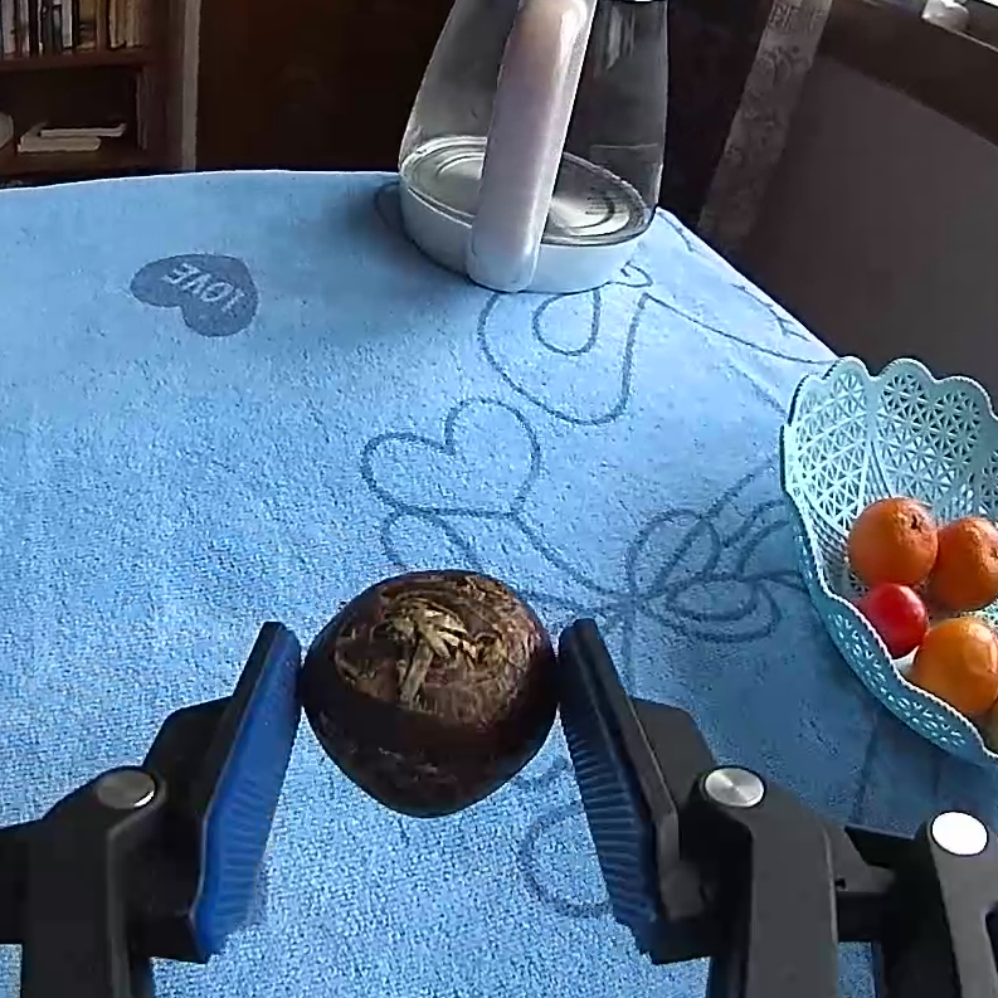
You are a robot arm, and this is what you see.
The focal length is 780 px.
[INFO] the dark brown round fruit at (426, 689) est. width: 4.0 cm
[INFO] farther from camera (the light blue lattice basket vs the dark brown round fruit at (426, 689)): the light blue lattice basket
